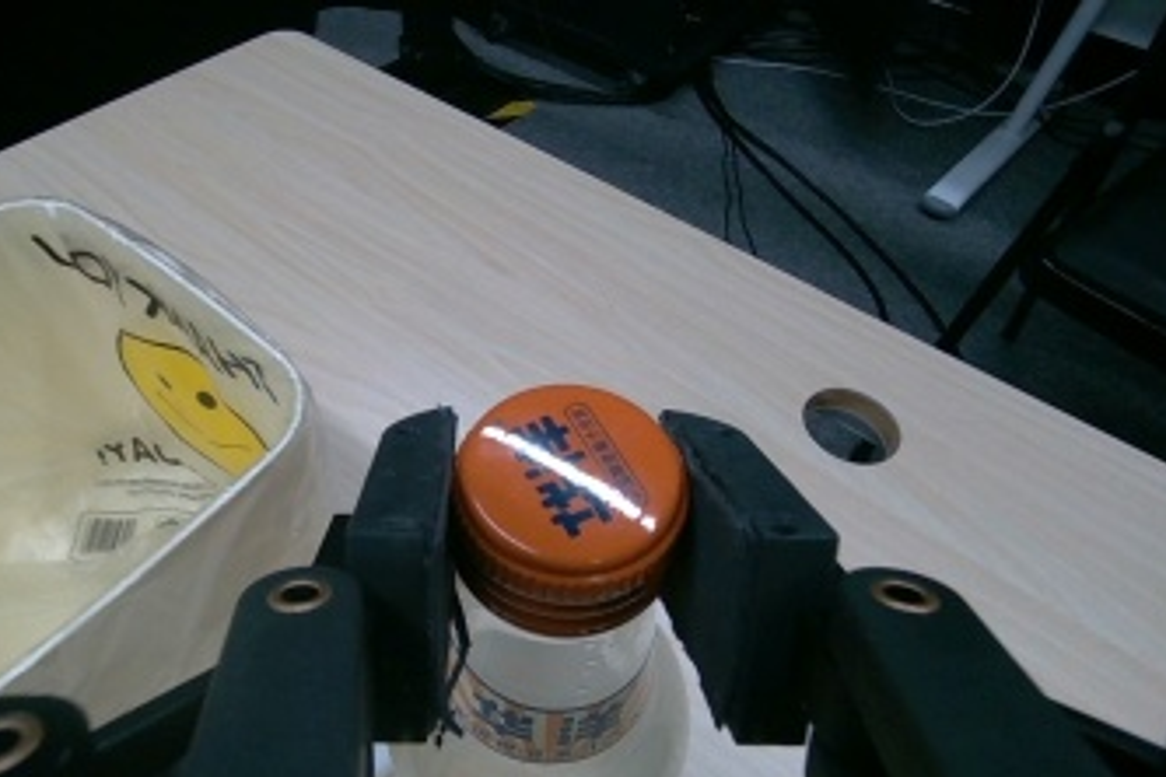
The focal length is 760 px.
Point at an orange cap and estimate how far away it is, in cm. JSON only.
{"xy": [568, 488], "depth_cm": 8.7}
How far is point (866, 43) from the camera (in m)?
1.578
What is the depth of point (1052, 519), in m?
0.362
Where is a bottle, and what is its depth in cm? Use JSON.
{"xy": [572, 638], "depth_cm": 8.7}
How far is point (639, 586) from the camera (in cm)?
8.4
